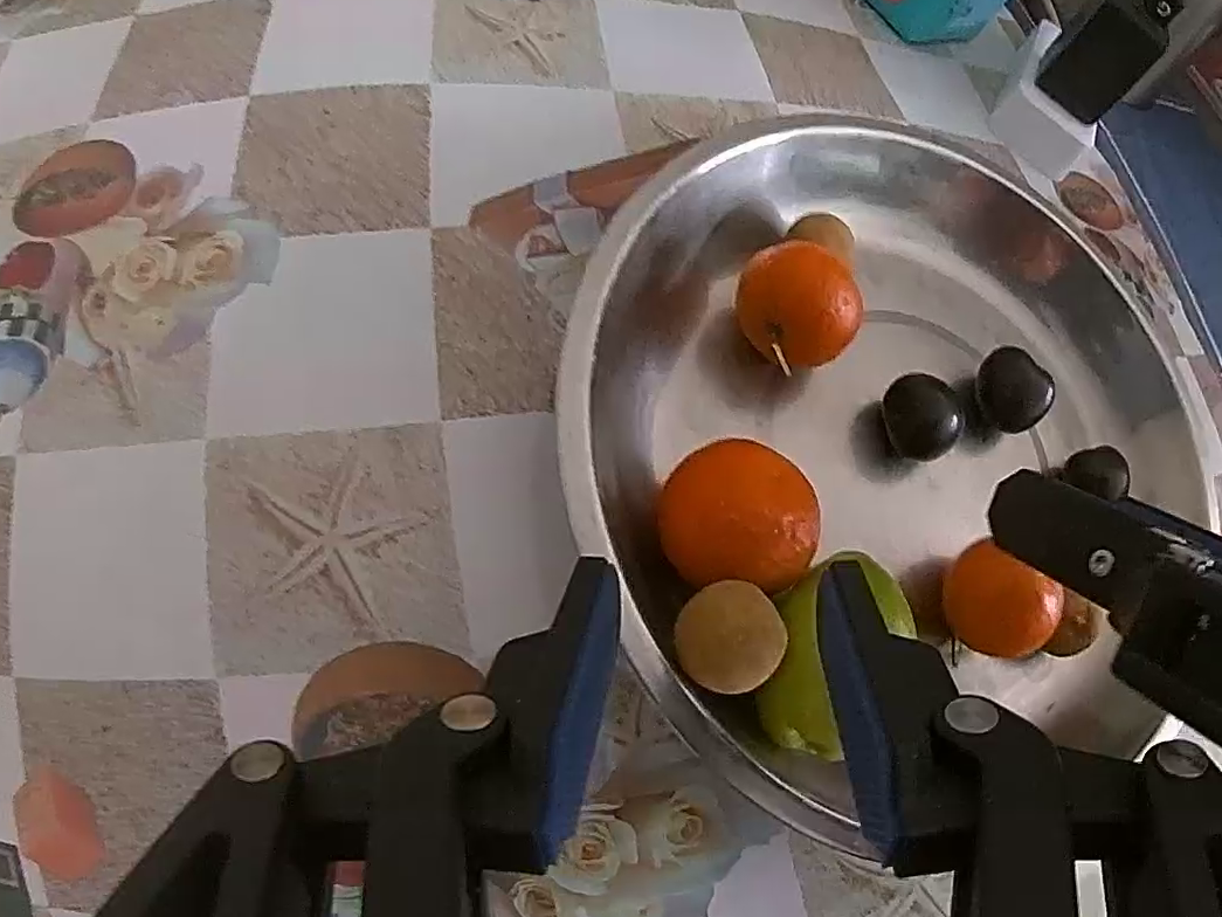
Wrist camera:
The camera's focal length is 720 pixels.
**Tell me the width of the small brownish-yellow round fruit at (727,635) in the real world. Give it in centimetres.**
2.3 centimetres

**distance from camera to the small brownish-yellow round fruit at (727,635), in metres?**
0.140 metres

